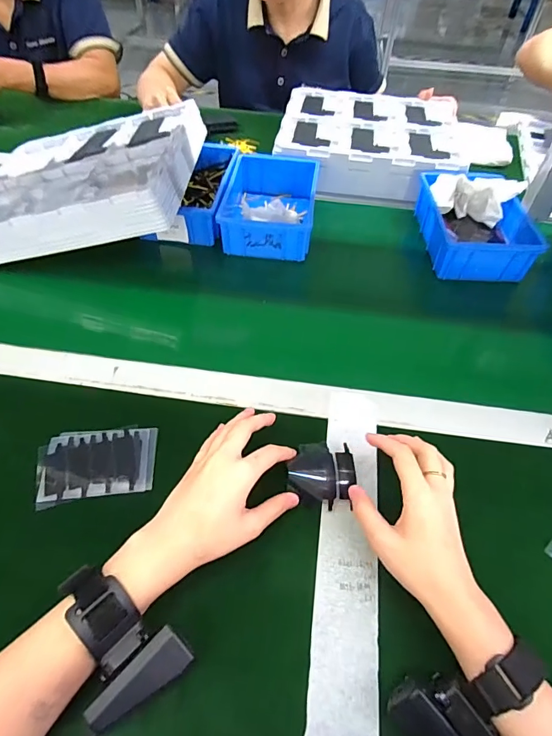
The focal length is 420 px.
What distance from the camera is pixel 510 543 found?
0.39 metres

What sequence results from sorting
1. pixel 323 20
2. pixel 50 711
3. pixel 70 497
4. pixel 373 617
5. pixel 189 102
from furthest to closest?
pixel 323 20
pixel 189 102
pixel 70 497
pixel 373 617
pixel 50 711

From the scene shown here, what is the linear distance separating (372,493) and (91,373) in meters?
0.32

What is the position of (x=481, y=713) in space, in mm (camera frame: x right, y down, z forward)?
(128, 215, 264)

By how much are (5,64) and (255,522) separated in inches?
40.02

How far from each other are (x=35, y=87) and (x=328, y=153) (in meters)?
0.67

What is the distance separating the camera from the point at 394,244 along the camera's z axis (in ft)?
2.46

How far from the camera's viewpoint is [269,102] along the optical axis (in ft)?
3.23

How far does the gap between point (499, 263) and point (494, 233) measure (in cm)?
9.9

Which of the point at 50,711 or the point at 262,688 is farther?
the point at 262,688

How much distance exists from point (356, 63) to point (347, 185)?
19.35 inches

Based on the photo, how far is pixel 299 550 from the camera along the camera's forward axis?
353mm

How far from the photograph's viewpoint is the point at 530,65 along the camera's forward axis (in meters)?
0.95

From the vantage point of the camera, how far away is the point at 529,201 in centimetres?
69.7

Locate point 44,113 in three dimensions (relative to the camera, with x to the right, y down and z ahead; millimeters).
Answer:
(-509, -561, 930)

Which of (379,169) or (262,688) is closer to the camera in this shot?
(262,688)

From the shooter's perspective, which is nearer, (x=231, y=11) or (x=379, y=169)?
(x=379, y=169)

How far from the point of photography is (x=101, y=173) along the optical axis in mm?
547

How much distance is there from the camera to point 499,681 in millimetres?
264

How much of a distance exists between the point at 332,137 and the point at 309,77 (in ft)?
1.05

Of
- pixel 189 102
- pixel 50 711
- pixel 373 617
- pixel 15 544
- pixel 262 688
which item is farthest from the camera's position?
pixel 189 102

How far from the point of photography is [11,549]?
0.56 meters

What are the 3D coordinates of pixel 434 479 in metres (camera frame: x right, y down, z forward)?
(0.126, 0.089, 0.338)
